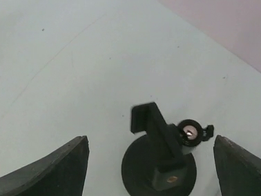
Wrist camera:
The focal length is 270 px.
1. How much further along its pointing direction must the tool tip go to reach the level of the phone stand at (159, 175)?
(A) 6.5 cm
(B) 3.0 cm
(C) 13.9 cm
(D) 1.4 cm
D
